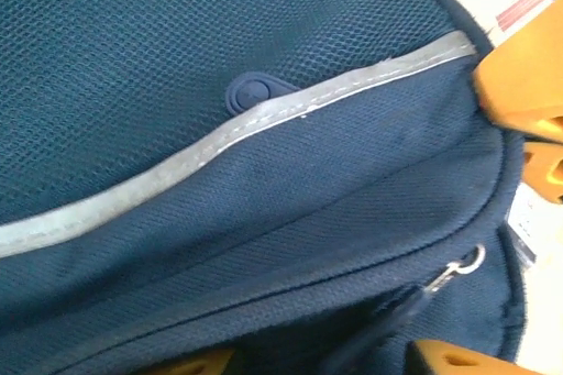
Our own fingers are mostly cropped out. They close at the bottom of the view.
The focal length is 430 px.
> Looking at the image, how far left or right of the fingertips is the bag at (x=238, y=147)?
18mm to the left
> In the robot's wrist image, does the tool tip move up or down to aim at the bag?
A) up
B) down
A)
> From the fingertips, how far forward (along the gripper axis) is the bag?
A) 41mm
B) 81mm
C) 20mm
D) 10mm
C)
